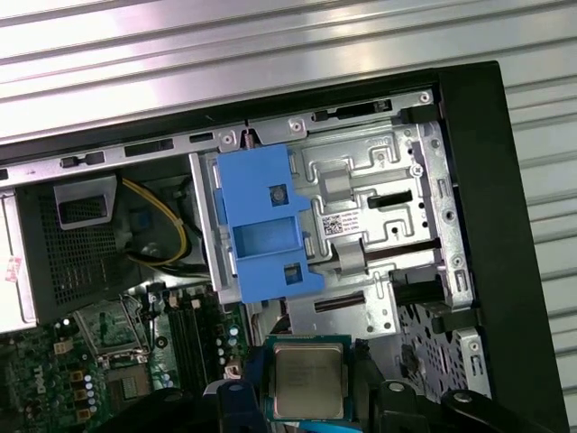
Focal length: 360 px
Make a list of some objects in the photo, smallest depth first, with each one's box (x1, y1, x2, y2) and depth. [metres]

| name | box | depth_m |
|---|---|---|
| blue plastic drive bracket | [217, 144, 324, 303] | 0.192 |
| green motherboard | [0, 290, 249, 433] | 0.333 |

